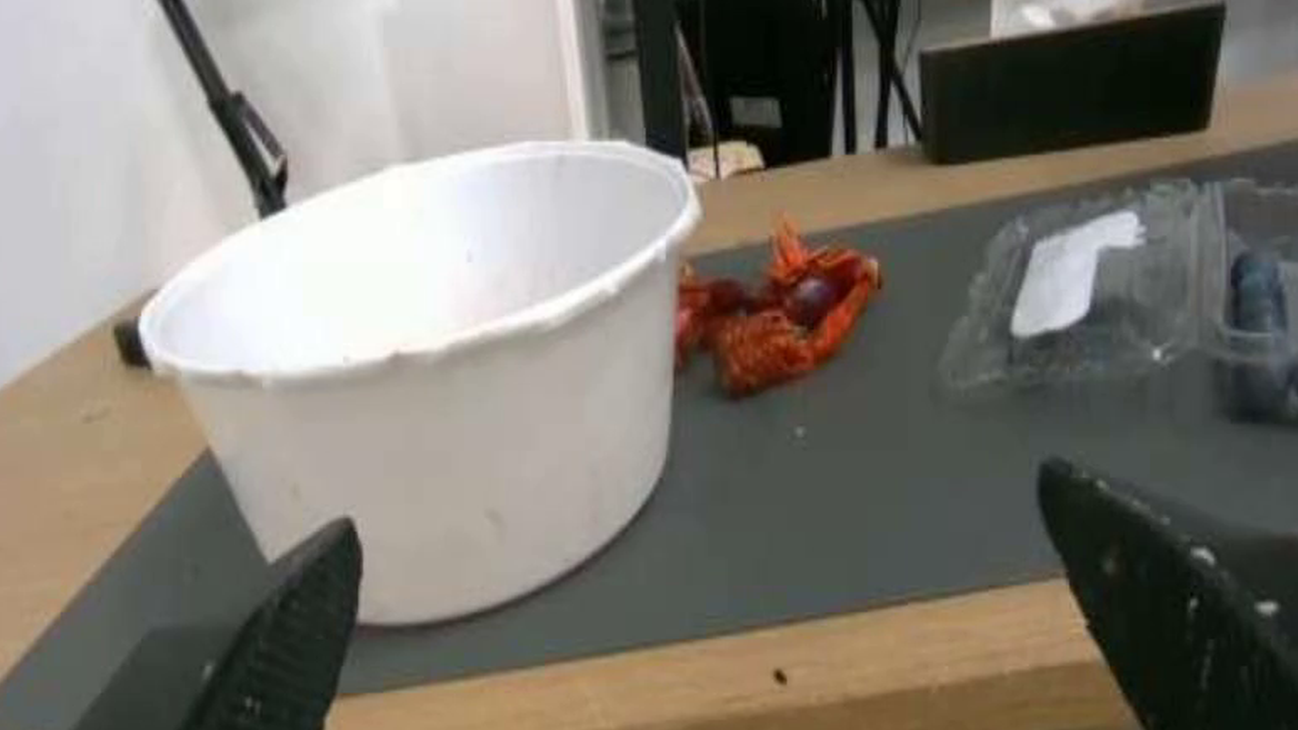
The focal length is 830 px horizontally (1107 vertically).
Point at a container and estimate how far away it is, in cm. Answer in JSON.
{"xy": [426, 355], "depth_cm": 25.0}
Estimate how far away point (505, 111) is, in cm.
78.5
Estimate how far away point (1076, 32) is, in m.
0.69
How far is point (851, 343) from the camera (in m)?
0.45
